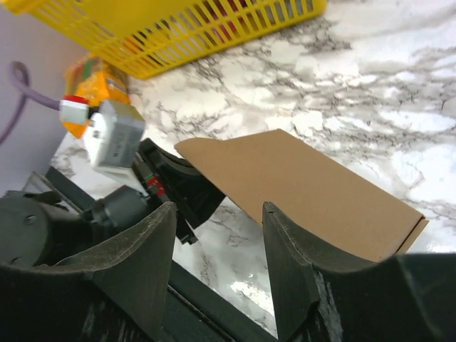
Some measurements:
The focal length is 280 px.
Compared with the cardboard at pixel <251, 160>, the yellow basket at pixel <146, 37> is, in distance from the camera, farther.
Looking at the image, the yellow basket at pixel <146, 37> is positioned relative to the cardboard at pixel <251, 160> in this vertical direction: up.
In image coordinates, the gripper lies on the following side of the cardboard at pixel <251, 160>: left.
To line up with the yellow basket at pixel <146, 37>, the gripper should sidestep left.
